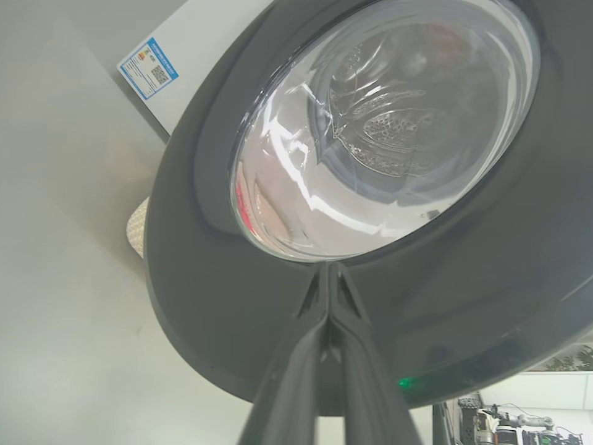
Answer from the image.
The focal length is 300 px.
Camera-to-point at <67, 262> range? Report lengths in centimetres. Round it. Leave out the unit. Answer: 45
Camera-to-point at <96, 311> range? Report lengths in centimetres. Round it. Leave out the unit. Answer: 47
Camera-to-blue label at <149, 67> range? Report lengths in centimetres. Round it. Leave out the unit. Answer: 53
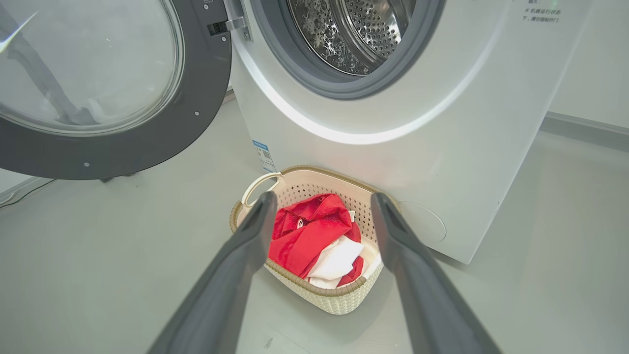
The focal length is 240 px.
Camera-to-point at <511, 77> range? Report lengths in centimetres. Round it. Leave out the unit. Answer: 25
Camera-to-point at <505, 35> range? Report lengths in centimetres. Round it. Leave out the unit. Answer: 23
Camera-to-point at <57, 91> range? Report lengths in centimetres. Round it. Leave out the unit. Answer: 32
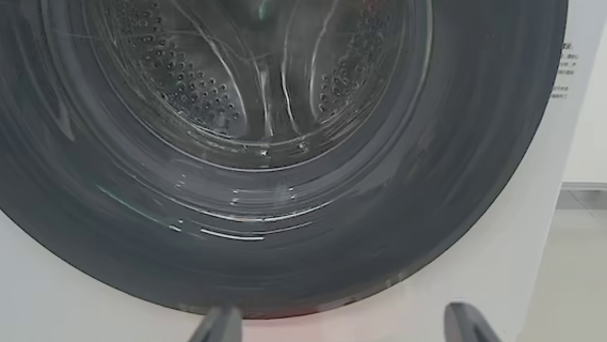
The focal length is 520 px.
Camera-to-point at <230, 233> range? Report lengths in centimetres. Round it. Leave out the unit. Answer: 48
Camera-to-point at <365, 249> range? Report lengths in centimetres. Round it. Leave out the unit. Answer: 47
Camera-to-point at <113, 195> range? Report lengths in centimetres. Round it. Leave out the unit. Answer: 47
